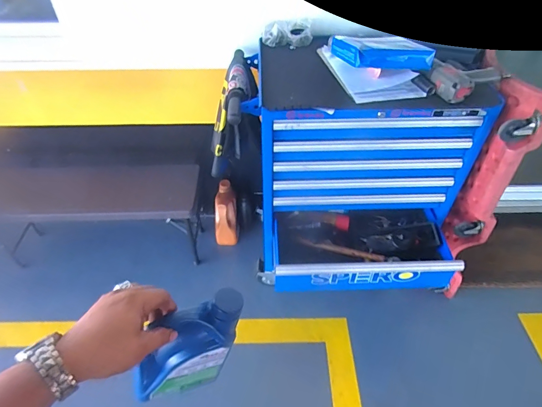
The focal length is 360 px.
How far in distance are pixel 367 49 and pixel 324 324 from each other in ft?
3.553

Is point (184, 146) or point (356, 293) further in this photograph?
point (184, 146)

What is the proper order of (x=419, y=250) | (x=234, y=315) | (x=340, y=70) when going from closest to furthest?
(x=234, y=315) → (x=340, y=70) → (x=419, y=250)

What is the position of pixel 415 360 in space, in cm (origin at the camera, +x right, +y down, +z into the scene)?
(63.9, 69.6, 160.6)

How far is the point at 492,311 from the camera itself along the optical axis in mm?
1566

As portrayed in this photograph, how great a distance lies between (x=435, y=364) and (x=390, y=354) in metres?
0.188

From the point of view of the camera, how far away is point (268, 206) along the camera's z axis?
128.4cm

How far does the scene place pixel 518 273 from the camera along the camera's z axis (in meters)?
1.825

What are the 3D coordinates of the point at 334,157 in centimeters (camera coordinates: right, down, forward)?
(19.9, -14.6, 114.0)

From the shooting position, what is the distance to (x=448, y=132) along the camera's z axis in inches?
41.64

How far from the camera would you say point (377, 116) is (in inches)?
39.45

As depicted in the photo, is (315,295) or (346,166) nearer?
(346,166)

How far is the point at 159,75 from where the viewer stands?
5.744ft

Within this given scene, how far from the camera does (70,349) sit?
342 millimetres

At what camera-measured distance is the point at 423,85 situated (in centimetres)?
101.9

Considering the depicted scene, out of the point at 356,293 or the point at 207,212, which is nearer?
the point at 356,293

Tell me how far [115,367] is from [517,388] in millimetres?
1584

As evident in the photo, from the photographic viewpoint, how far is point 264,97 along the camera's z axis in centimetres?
101.7

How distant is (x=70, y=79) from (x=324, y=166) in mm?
1222

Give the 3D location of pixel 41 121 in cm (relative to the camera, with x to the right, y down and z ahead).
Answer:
(-107.7, -38.7, 170.3)

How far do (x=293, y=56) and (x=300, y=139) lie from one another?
0.320 m

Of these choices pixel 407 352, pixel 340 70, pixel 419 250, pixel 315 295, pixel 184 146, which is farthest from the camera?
pixel 184 146

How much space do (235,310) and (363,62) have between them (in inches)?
30.77
